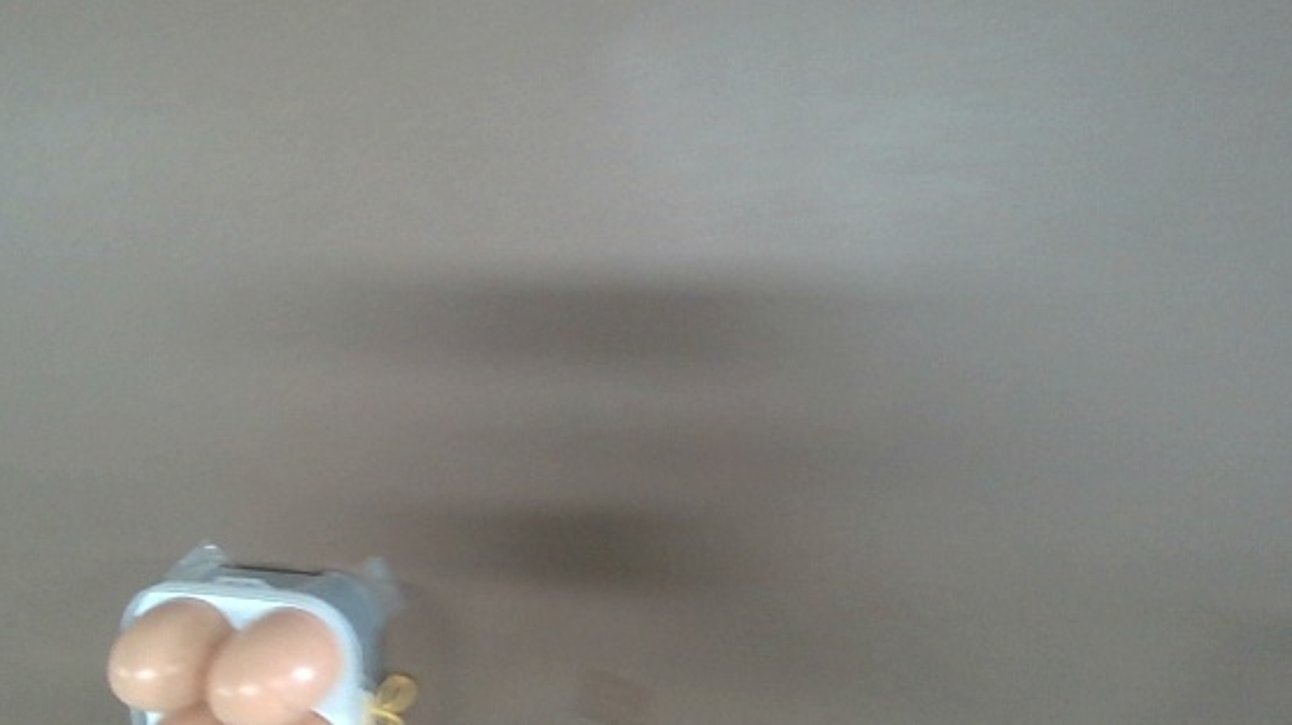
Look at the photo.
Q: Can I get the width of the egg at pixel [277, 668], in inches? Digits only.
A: 2.0
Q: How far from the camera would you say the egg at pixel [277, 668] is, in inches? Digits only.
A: 13.1
